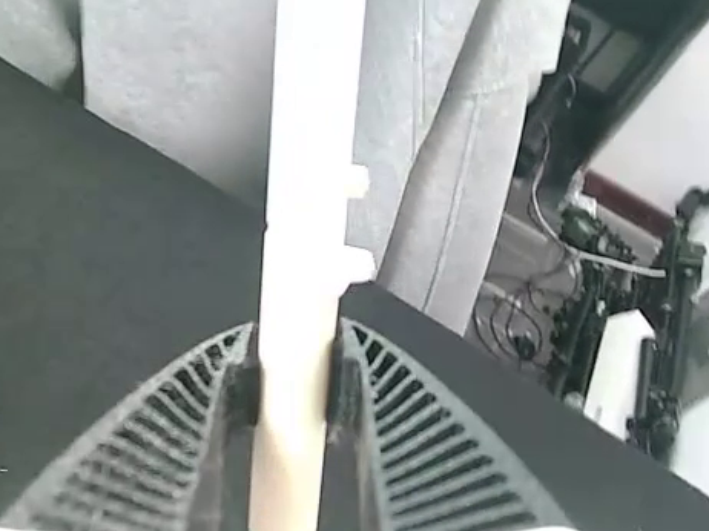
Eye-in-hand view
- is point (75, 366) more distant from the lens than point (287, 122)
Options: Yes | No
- Yes
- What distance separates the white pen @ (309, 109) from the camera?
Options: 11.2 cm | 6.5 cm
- 11.2 cm
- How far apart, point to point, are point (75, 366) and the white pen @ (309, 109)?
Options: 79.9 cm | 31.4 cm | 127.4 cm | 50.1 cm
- 31.4 cm
